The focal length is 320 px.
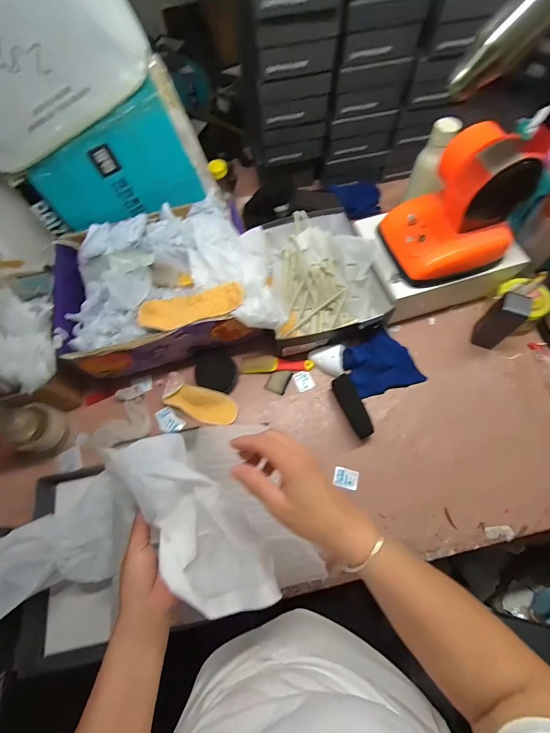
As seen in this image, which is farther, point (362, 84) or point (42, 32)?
point (362, 84)

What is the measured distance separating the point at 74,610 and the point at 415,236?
934 millimetres

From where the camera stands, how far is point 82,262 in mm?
694

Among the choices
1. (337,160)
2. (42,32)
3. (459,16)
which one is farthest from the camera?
(337,160)

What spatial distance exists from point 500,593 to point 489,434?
507 millimetres

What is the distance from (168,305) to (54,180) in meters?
0.339

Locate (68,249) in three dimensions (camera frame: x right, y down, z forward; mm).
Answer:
(-460, -261, 710)

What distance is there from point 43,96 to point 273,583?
826mm

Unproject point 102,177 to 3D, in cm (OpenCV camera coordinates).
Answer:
(-35.6, -39.1, 65.9)

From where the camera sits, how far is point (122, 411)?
692 mm

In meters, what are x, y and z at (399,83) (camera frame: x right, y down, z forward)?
(0.275, -0.625, 0.704)

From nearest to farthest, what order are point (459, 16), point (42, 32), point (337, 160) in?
point (42, 32), point (459, 16), point (337, 160)

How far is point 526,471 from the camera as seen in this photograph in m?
0.610

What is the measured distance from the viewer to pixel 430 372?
27.17 inches

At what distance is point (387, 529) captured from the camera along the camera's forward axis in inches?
22.70

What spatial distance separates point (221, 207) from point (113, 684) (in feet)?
2.536

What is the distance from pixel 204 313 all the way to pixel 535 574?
1.052 m

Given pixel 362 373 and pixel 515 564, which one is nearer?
pixel 362 373

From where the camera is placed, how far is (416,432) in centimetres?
64.2

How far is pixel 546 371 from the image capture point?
2.204 feet

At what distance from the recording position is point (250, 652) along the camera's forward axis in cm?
37.4

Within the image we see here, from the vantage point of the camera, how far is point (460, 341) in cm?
71.6

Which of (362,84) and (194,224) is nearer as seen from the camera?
(194,224)
